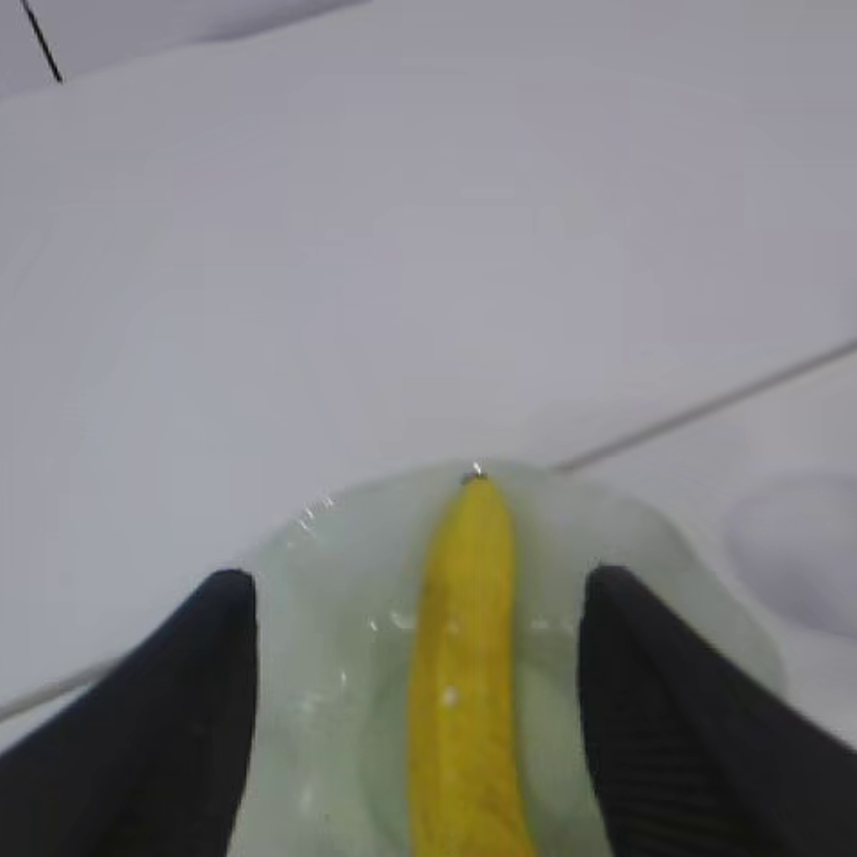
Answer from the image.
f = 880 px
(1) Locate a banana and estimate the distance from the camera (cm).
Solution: column 463, row 716, 32.1 cm
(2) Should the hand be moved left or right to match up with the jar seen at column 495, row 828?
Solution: No jar in this image.
